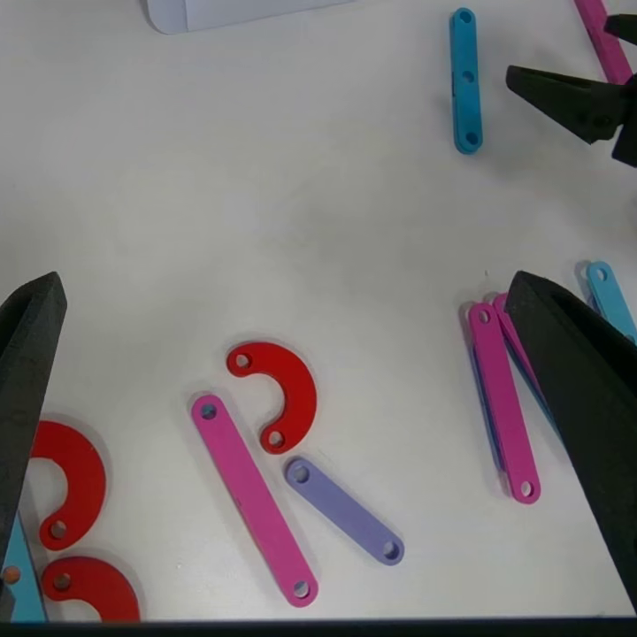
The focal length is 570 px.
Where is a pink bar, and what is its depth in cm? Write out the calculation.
Position in the image: (249, 492)
Edges: (199, 397), (308, 604)
Span in the image = √((308 - 199)² + (604 - 397)²) = 234 px
Actual span ≈ 13.2 cm
Distance from the camera = focal length × actual span / span in the image = 570 × 13.2 / 234 = 32.2 cm
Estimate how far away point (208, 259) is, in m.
0.362
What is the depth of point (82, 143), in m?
0.365
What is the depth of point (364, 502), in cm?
34.7
